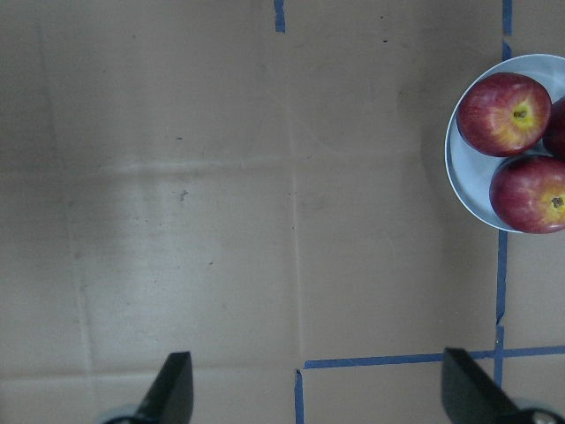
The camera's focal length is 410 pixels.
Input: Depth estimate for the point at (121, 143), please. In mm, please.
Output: 439 mm.
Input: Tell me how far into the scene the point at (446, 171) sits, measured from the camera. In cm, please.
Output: 44.6 cm.
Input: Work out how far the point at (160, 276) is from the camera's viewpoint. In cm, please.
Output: 46.2 cm.
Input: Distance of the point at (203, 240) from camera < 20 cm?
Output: No.
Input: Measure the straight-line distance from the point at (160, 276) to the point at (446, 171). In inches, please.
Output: 13.2 in.
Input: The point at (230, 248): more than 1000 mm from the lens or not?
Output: No.
